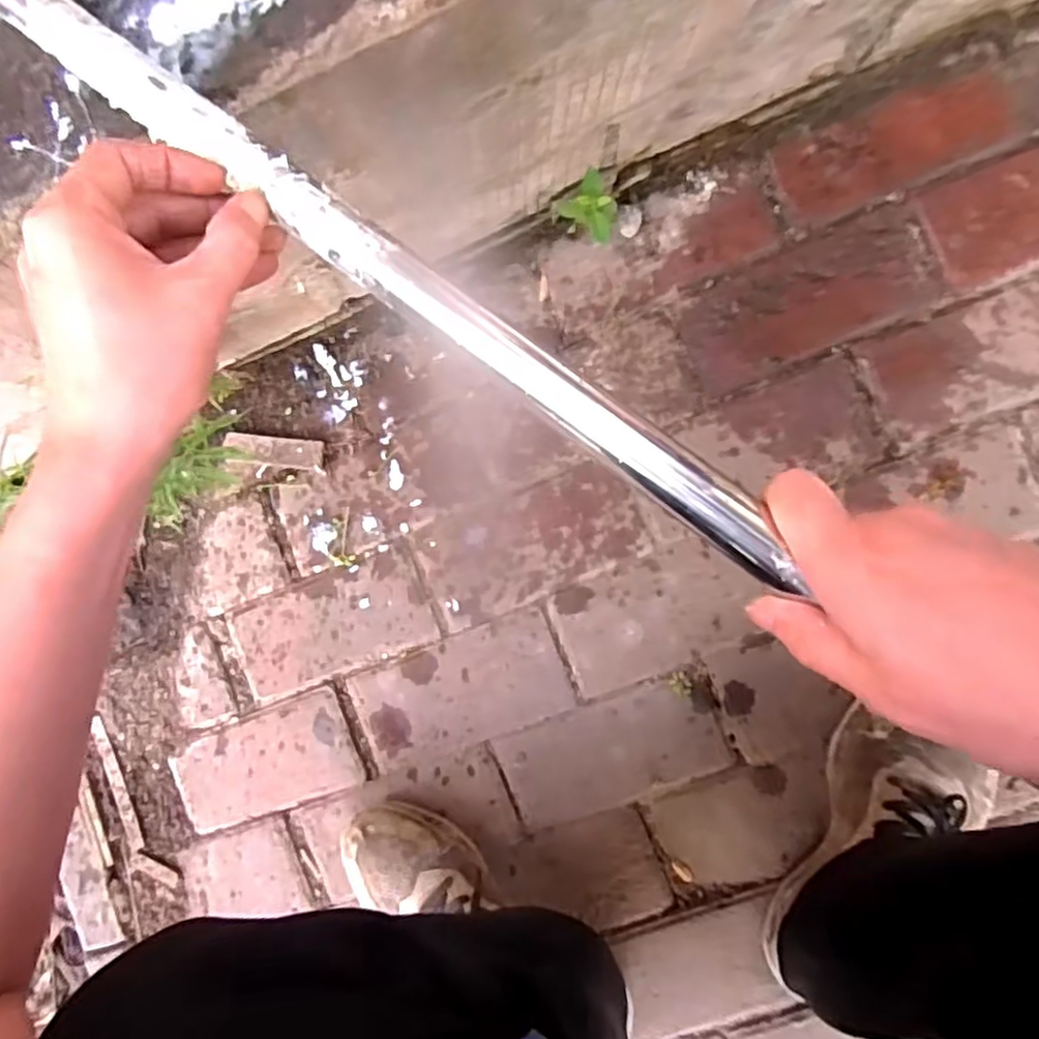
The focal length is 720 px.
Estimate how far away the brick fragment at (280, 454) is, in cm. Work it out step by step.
Edges: (222, 446), (324, 456)
Actual size ~ 9.9 cm
Size in pixels = sqrt((324 - 222)**2 + (456 - 446)**2) = 102 px
Depth = focal length * actual size / size in pixels = 720 * 9.9 / 102 = 69.9 cm
